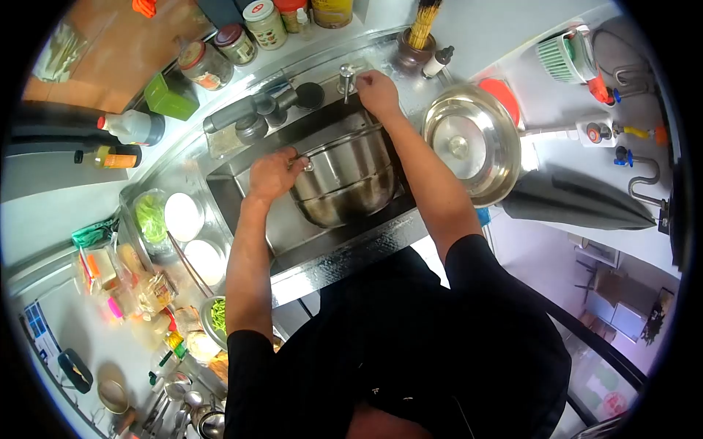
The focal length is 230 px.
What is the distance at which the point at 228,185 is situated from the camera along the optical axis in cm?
71.2

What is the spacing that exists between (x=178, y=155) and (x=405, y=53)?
73.9cm

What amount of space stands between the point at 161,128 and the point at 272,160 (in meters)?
0.391

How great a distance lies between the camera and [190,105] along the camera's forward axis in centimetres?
40.9

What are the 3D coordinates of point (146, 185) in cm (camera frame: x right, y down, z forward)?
(-75.1, -11.3, 59.3)

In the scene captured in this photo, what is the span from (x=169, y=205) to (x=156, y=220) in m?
0.062

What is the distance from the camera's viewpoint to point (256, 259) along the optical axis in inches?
13.90

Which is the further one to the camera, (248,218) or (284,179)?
(284,179)

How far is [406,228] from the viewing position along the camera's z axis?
622 millimetres

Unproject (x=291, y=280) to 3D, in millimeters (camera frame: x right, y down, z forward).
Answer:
(-155, 188, 623)

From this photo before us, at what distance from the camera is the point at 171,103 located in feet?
1.120

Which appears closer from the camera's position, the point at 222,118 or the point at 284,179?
the point at 222,118

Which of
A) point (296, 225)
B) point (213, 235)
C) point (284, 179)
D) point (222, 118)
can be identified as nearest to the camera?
point (222, 118)

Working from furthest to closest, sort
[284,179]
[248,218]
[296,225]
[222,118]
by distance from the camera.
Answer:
[296,225] > [284,179] > [248,218] > [222,118]

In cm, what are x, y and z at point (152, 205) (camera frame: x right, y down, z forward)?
(-55.1, -2.8, 46.8)

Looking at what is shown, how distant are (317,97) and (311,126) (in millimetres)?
203

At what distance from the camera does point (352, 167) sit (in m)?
0.517

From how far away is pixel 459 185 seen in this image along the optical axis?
331mm

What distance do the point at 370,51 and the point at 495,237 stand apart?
159.0cm

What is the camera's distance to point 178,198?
1.632ft

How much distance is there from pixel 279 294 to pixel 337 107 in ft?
2.101

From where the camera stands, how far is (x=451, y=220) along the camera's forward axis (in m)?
0.324

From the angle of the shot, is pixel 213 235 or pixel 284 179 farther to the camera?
pixel 213 235
